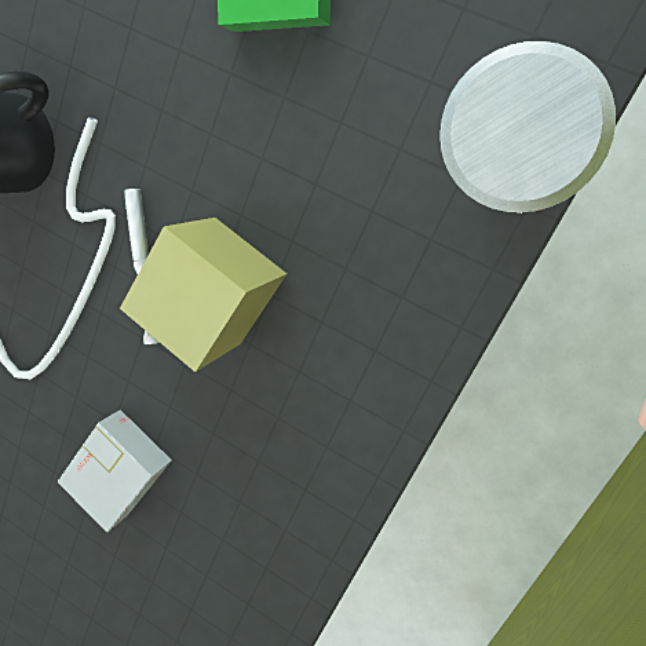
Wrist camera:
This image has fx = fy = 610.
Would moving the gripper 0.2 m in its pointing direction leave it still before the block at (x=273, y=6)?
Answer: Yes.
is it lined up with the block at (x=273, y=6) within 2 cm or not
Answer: No.
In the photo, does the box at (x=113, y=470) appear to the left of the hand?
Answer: Yes.
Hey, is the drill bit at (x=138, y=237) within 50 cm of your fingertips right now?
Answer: Yes.
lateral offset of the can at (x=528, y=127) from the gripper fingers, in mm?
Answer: 77 mm right.
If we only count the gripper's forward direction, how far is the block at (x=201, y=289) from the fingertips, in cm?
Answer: Around 23.1 cm.
